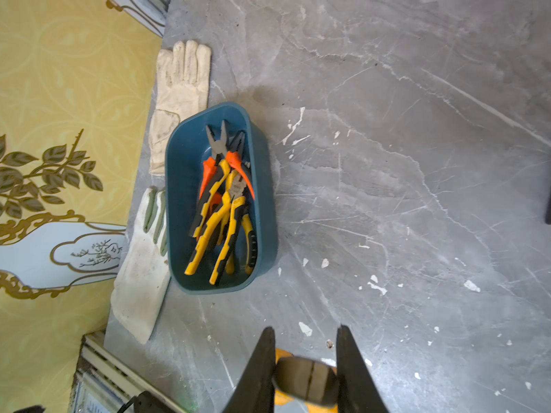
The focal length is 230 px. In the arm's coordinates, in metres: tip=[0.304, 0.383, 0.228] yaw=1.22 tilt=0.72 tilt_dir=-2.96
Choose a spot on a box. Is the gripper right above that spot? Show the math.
Box: at (178, 161)
Going straight down, the gripper lands at: (302, 340)
Gap right in the image ≈ -0.292 m
Gap up in the image ≈ 0.157 m
Image right, in the arm's axes = (cos(yaw), sin(yaw)) = (cos(1.22), sin(1.22)) = (0.344, 0.939)
Image up, in the arm's axes = (-sin(yaw), cos(yaw)) = (-0.939, 0.344)
Move = gap right × image right + gap up × image up = -0.292 × (0.344, 0.939) + 0.157 × (-0.939, 0.344) = (-0.248, -0.220) m
Goal = tip + move = (0.304, 0.383) + (-0.248, -0.220) = (0.056, 0.163) m
Length of the move = √((-0.248)² + (-0.220)²) = 0.332 m
Lined up (within 0.02 m)? 0.332 ≥ 0.02, so no
